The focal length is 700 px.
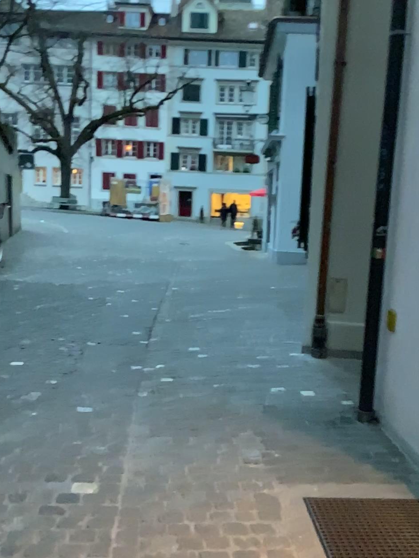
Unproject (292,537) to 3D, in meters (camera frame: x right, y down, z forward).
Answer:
(0.32, 1.02, 2.72)

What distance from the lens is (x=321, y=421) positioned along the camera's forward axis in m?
4.22

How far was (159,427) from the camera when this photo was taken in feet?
13.1

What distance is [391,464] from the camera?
140 inches

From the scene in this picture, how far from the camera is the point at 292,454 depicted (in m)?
3.66

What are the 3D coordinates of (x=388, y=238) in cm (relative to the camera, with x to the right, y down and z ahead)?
(111, -25, 432)

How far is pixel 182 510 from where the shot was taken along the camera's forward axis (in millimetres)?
2928

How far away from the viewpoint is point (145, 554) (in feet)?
8.34

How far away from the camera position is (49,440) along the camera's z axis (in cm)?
367

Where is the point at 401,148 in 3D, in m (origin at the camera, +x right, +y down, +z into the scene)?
(1.15, -0.78, 4.17)

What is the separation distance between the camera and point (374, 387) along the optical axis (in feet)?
14.1

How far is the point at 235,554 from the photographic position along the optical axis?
8.44 ft
